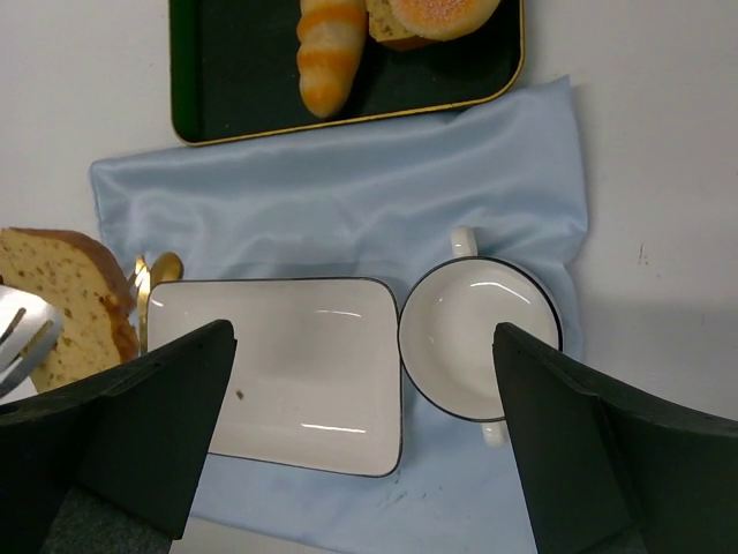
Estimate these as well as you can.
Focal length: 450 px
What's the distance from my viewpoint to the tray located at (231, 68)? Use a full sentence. The tray located at (231, 68) lies at roughly 41.8 cm from the camera.
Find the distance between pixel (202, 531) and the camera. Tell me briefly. The camera is separated from pixel (202, 531) by 43.8 cm.
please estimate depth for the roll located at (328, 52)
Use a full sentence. From where the picture was taken, the roll located at (328, 52) is about 33.7 cm away.
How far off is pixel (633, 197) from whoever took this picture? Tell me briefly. The depth at pixel (633, 197) is 30.1 cm.
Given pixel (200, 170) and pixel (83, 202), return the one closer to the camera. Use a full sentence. Weighing pixel (200, 170) against pixel (83, 202) for camera distance, the nearer is pixel (200, 170).
